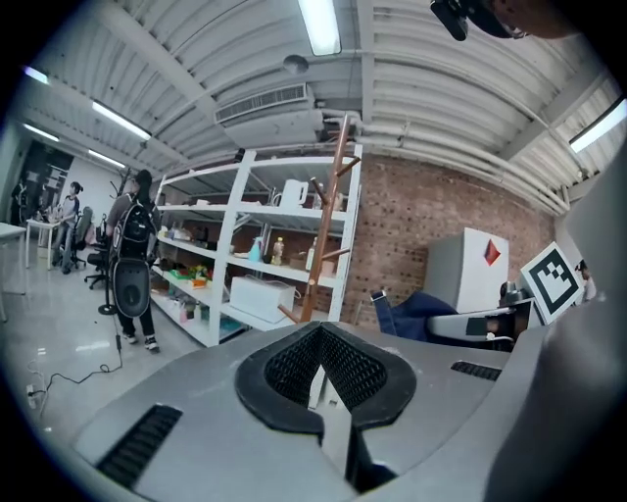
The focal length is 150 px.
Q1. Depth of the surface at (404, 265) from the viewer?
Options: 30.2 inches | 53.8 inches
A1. 53.8 inches

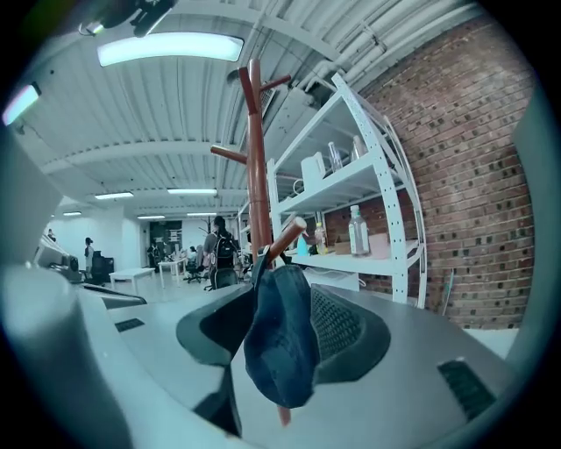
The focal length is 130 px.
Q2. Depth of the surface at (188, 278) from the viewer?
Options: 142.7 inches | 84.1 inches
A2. 142.7 inches

